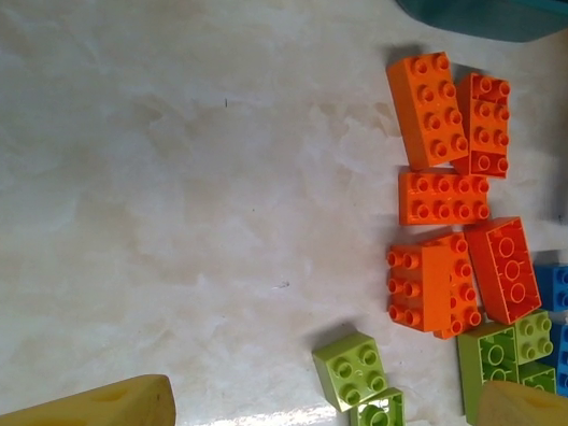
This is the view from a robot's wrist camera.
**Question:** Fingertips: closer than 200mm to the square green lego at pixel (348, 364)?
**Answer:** yes

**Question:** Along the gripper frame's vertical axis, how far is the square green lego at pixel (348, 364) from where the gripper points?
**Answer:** down by 83mm

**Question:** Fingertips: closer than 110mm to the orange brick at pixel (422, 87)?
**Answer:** no

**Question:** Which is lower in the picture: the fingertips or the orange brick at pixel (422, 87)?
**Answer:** the fingertips

